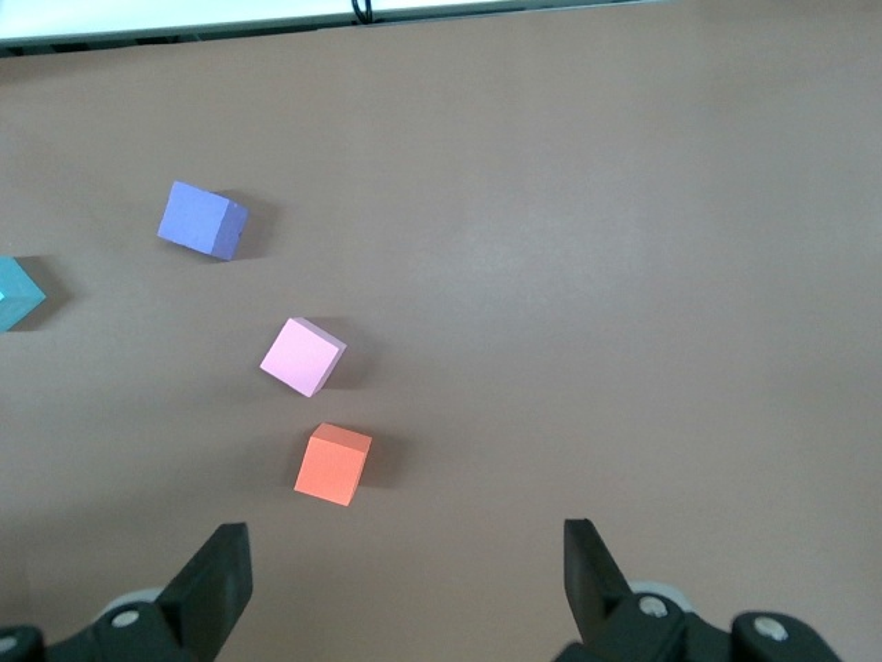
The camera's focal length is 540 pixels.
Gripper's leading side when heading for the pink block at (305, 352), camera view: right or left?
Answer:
left
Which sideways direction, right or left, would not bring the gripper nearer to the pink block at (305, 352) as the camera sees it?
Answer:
right
